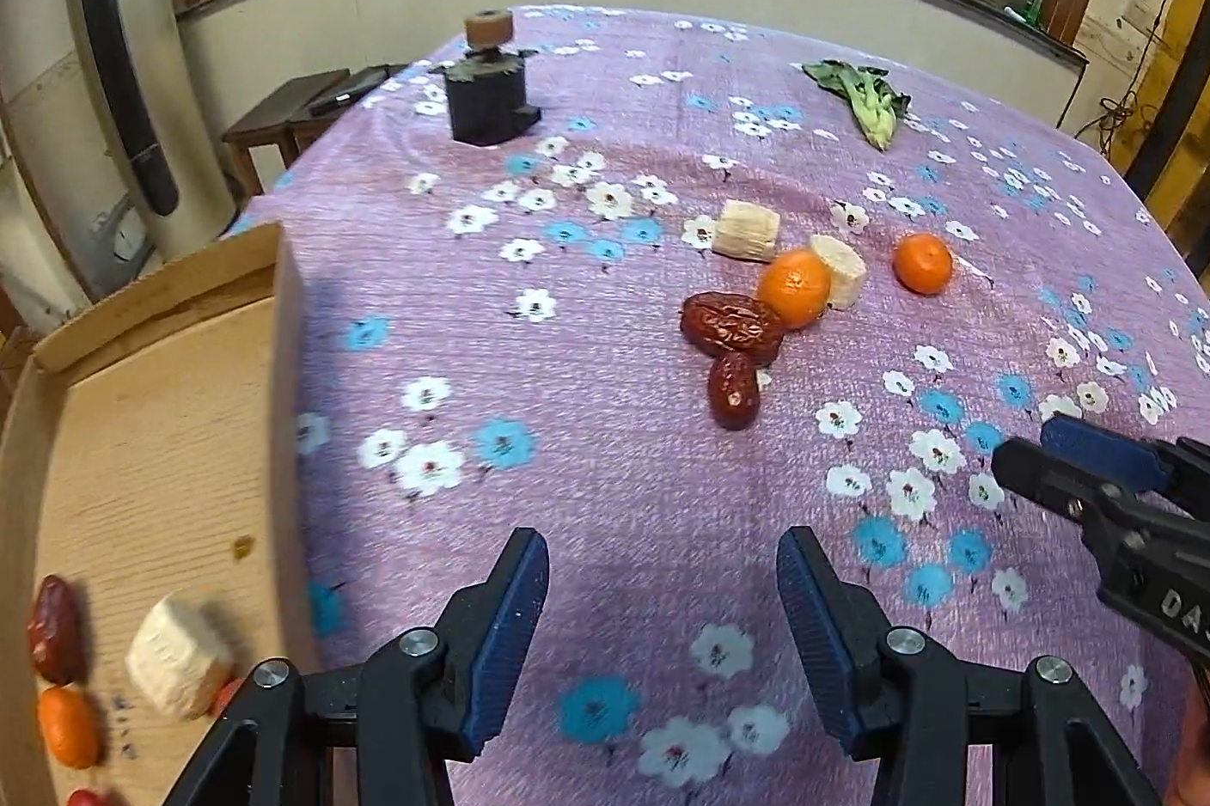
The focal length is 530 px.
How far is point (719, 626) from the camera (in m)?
0.161
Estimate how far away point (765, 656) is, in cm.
15.6
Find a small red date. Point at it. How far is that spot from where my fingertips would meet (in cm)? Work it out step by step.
Where the fingertips would meet: pixel (660, 540), depth ≈ 13.1 cm
Small red date: pixel (732, 383), depth ≈ 19.9 cm
Ahead = object depth - fingertip depth = 19.9 - 13.1 = 6.8 cm
Right of the fingertips ≈ 2.7 cm
Down from the fingertips ≈ -4.2 cm
Total distance = sqrt(ahead^2 + right^2 + down^2) = sqrt(6.8^2 + 2.7^2 + (-4.2)^2) = 8.4 cm
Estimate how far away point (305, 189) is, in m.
0.273
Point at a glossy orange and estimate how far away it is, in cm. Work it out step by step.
Pixel: (795, 286)
Edge pixels: (771, 262), (822, 311)
Size in pixels = sqrt((822 - 771)^2 + (311 - 262)^2) = 71 px
Actual size ≈ 3.1 cm
Distance from the camera = focal length * actual size / size in pixels = 530 * 3.1 / 71 = 23.1 cm
